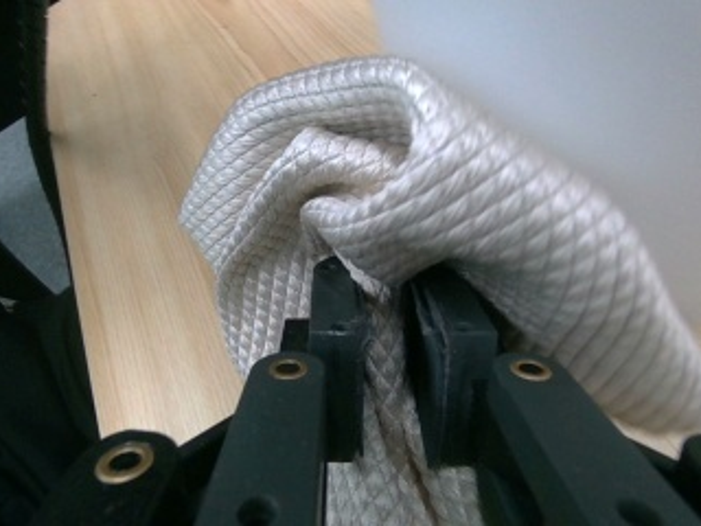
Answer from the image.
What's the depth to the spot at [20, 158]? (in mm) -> 1501 mm from the camera.
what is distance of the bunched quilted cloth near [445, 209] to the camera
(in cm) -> The camera is 7.7 cm from the bunched quilted cloth near [445, 209].
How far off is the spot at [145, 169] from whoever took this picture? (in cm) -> Depth: 22.5 cm.
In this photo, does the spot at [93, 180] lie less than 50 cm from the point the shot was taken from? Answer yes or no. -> yes
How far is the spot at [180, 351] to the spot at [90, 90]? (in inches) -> Straight line: 7.8 in.
